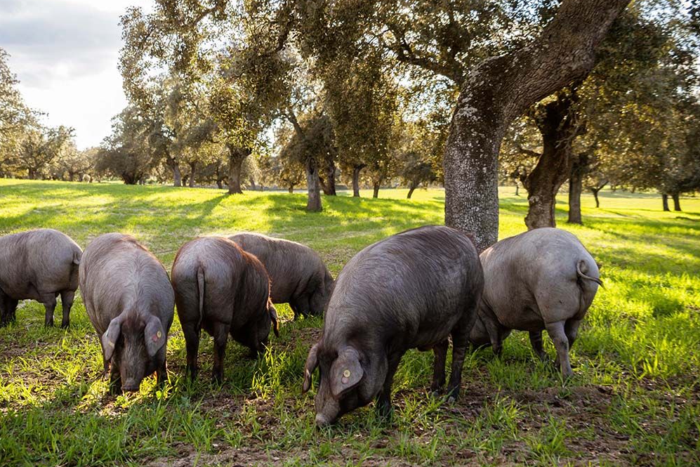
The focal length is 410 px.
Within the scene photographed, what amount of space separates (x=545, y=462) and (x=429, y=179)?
4714cm

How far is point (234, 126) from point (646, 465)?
9809 mm

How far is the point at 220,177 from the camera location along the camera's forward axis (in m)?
62.6

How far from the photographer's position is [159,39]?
31.0 feet

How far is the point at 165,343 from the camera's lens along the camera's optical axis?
4.17m

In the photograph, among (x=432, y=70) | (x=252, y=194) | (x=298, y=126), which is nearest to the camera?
(x=432, y=70)

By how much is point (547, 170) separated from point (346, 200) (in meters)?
19.6

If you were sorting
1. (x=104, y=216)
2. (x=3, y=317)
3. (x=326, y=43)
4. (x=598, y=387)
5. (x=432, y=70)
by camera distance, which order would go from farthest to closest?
(x=104, y=216) → (x=432, y=70) → (x=326, y=43) → (x=3, y=317) → (x=598, y=387)

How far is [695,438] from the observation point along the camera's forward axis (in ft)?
12.6

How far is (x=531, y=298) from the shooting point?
16.5ft

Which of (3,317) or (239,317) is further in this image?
(3,317)

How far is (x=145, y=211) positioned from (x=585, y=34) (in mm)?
21155

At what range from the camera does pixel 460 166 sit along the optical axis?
301 inches

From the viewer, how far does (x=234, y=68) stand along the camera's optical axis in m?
9.73

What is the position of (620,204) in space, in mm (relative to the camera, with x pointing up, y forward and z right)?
(4918, 71972, 45367)

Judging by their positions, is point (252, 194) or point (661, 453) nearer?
point (661, 453)

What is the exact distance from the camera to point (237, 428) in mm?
3826

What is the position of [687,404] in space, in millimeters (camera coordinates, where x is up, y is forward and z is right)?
(-1734, 4425, 3422)

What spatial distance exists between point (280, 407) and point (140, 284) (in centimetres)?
198

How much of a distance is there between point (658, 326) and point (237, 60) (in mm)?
9825

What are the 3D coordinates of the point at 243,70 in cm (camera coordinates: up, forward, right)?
(380, 947, -249)

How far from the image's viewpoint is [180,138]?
1282 inches

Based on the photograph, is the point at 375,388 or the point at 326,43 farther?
the point at 326,43
